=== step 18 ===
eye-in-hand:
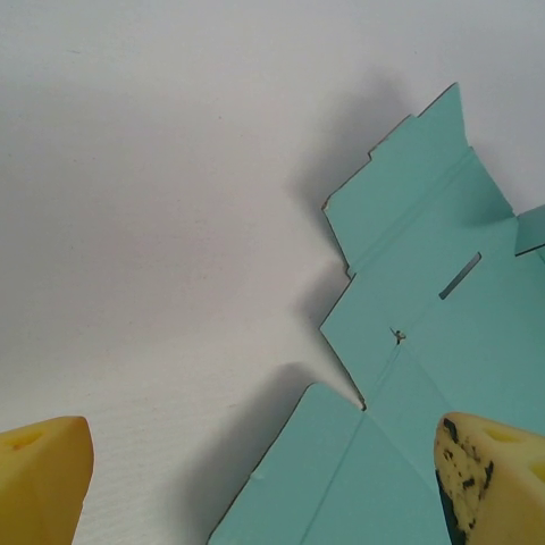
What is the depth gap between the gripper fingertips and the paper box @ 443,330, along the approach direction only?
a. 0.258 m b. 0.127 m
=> b.
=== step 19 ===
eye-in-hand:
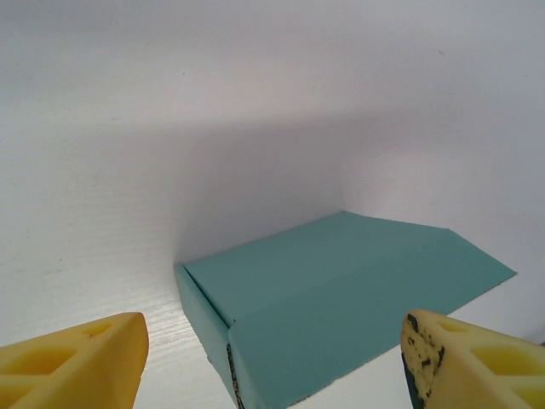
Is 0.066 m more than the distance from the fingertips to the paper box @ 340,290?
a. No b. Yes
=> a.
